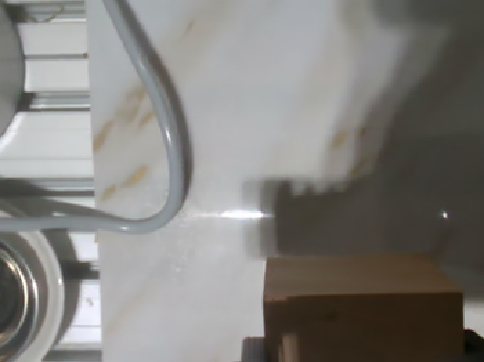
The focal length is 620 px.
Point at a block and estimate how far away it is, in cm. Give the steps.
Position in the image: (361, 311)
Endpoints: (264, 324), (462, 324)
Apparent size = 462 - 264 = 198 px
Physical size: about 5.0 cm
Distance from the camera = focal length * physical size / apparent size = 620 * 5.0 / 198 = 15.7 cm
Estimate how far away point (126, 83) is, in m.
0.322
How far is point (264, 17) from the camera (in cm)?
31.1
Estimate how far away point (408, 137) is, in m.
0.309
